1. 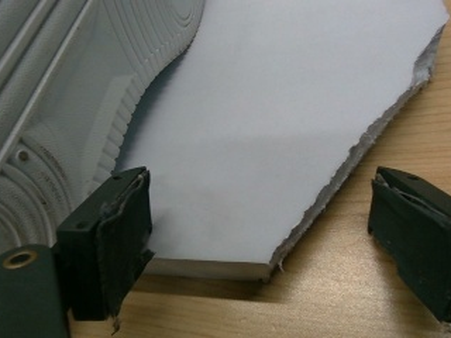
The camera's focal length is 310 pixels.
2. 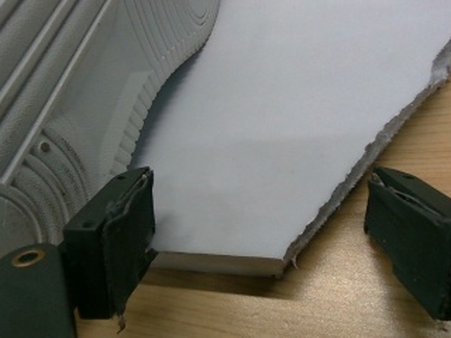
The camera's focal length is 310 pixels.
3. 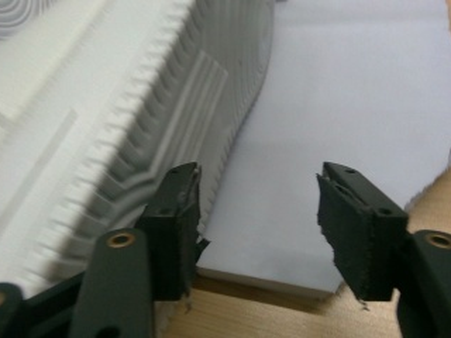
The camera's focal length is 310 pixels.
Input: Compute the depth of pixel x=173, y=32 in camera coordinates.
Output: 0.096 m
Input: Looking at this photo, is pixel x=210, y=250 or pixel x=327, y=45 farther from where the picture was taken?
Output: pixel x=327, y=45
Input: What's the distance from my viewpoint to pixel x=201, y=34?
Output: 0.111 m
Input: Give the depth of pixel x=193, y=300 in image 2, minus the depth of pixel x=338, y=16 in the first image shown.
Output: -0.042 m
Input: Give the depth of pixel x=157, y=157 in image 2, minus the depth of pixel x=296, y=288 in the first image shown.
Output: 0.031 m
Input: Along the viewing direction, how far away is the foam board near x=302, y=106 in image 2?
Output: 0.123 m
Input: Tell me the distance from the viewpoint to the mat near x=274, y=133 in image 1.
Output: 0.118 m
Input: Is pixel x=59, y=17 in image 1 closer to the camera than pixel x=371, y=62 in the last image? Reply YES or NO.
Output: YES
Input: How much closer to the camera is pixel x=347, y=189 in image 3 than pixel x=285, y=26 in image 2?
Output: 0.078 m
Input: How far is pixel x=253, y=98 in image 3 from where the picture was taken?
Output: 0.185 m
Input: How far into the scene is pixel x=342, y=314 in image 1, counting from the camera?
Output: 0.091 m
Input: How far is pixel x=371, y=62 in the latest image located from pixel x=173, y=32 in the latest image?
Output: 0.154 m
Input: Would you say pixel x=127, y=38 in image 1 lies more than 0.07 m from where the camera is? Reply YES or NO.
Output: YES
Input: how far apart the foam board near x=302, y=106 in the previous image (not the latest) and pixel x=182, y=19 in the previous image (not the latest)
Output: 0.076 m
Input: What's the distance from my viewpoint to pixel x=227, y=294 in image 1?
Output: 0.104 m
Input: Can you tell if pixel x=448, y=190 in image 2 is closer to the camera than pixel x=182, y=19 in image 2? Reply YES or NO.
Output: YES
